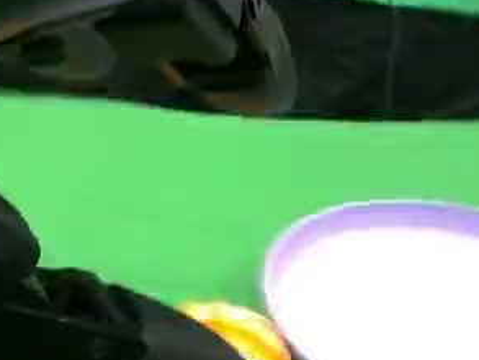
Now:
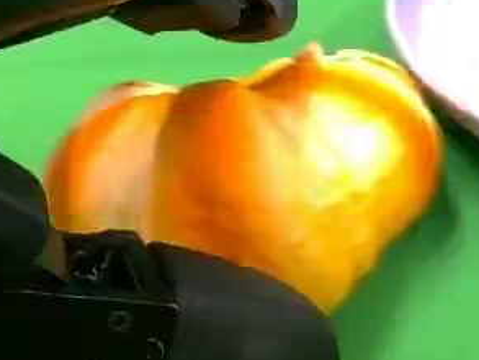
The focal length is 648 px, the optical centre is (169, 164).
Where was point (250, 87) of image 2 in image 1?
hidden
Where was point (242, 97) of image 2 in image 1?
hidden
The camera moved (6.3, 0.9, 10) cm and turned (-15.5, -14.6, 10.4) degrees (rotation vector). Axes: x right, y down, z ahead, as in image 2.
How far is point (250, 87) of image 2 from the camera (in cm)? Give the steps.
Match in image 1: hidden, so can't triangulate
Depth by eye ≈ 15.7 cm
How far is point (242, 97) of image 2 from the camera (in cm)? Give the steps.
Match in image 1: hidden, so can't triangulate
Depth by eye ≈ 14.8 cm
